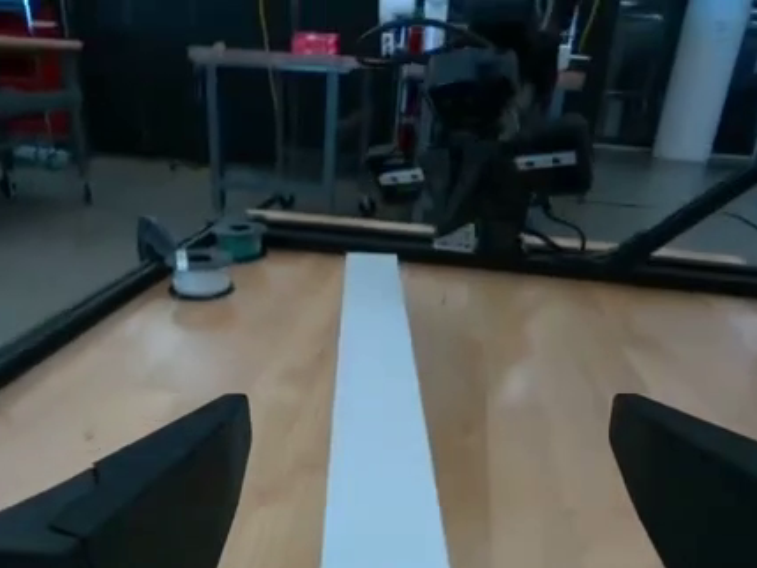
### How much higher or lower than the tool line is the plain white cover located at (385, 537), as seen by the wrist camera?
Around 108 mm down, I think.

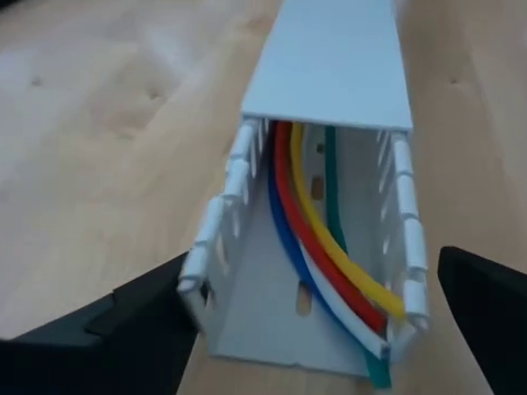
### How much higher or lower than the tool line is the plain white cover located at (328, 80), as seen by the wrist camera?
Around 53 mm up, I think.

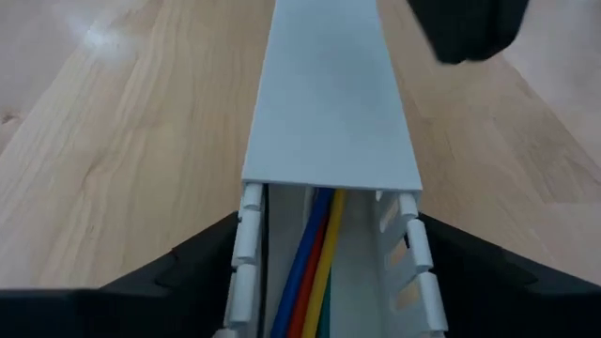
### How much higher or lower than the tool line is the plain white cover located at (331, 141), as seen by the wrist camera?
Around 31 mm up, I think.

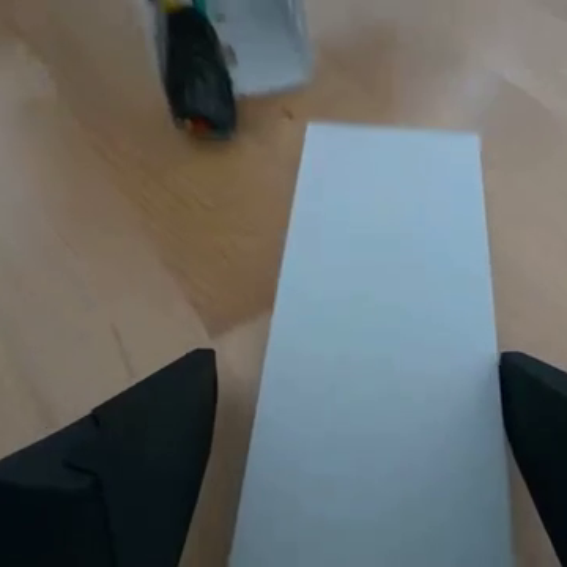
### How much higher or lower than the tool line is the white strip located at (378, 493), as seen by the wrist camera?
Around 15 mm down, I think.

